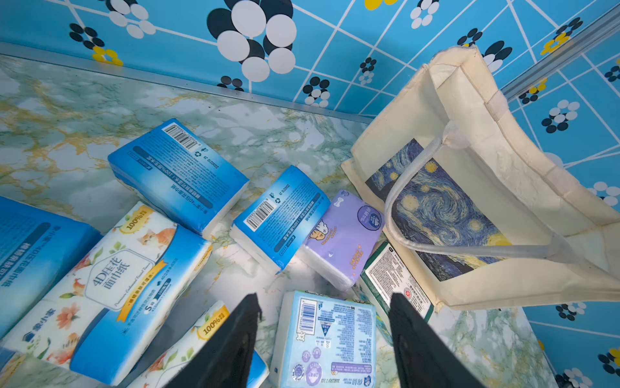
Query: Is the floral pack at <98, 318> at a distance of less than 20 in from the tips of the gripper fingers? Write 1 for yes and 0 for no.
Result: 1
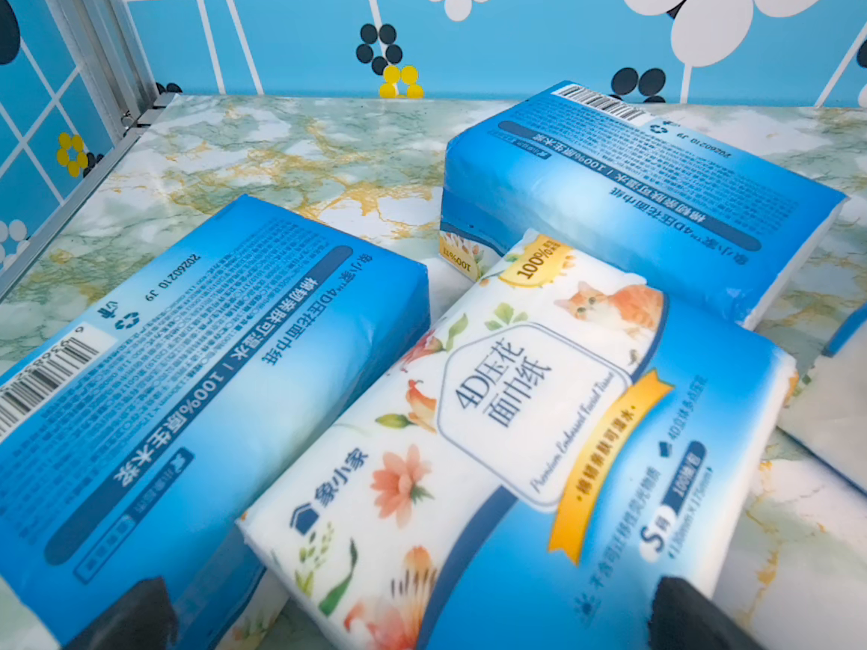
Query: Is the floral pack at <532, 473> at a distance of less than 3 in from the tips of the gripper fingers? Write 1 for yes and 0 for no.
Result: 1
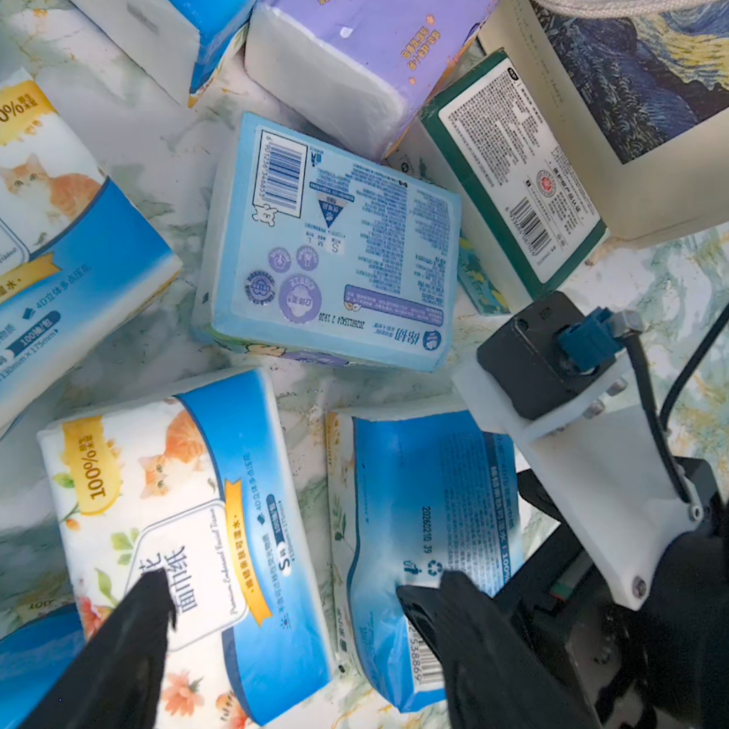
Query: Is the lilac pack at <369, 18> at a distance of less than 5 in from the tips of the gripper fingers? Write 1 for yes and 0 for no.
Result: 0
